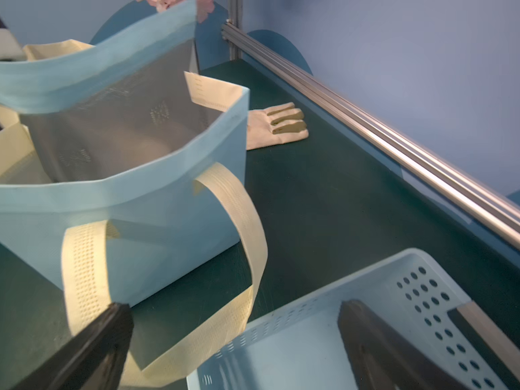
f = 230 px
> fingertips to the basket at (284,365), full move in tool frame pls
Right: 6.6 centimetres / down: 21.6 centimetres / forward: 9.7 centimetres
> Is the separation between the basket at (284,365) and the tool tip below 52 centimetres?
Yes
